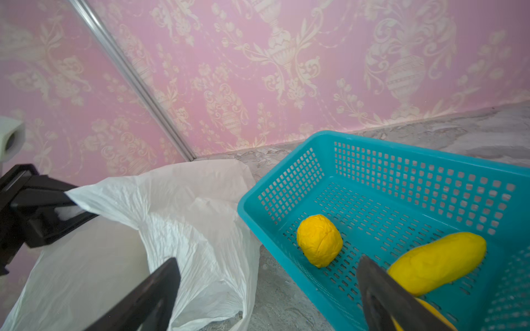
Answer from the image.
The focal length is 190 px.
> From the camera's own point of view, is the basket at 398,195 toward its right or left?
right
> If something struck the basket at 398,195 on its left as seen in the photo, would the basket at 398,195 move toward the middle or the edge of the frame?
the edge
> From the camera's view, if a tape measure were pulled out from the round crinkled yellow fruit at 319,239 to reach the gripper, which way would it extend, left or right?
left
